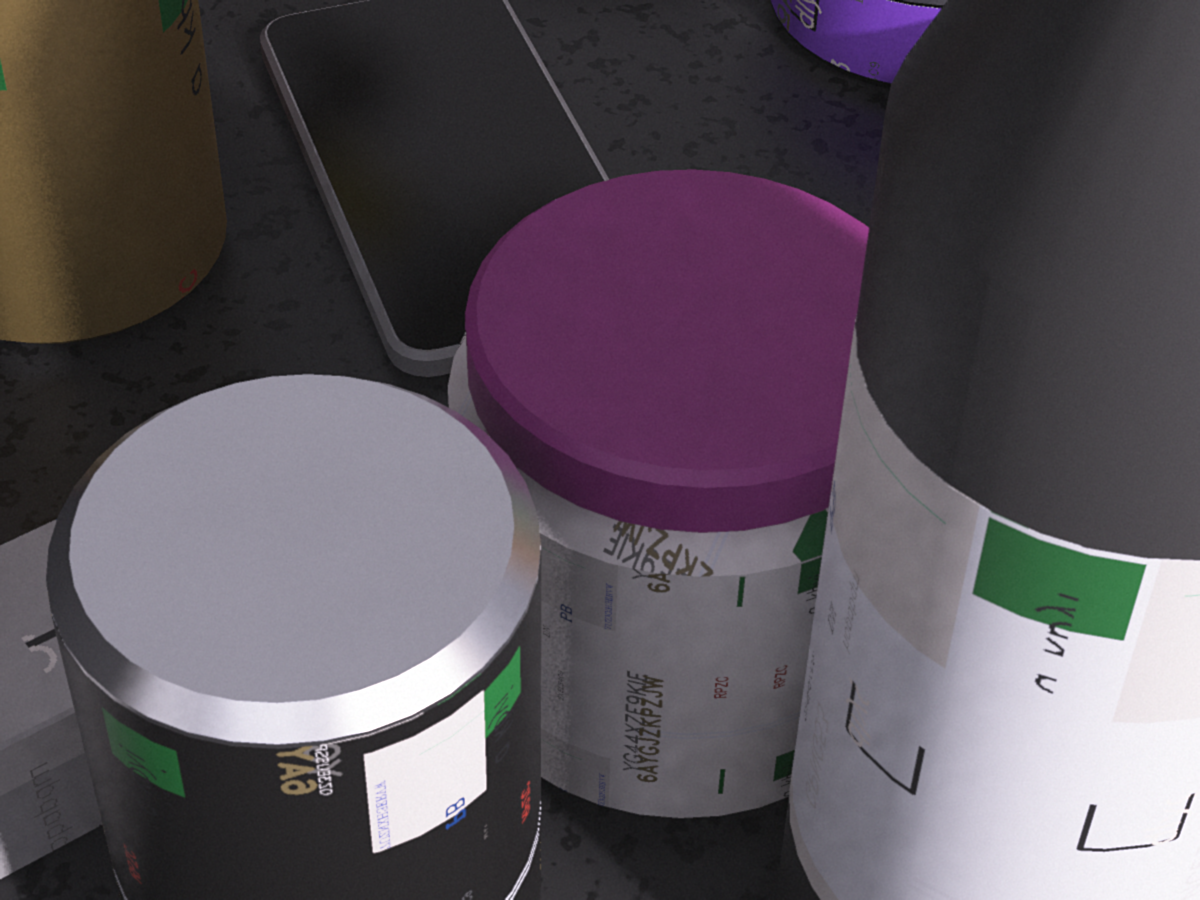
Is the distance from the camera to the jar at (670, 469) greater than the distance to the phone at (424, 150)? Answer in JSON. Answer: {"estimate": false}
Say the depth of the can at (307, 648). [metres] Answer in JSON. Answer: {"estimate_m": 0.315}
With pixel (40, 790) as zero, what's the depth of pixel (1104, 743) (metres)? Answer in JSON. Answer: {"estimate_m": -0.102}
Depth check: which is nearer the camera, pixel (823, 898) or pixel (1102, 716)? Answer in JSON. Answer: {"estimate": "pixel (1102, 716)"}
